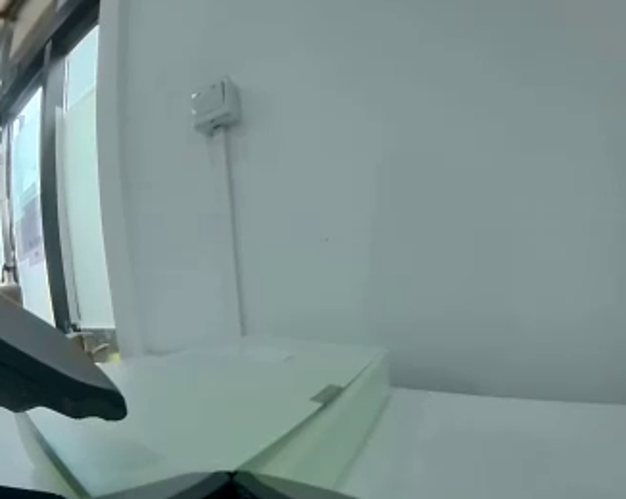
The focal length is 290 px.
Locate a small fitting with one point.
(214, 100)
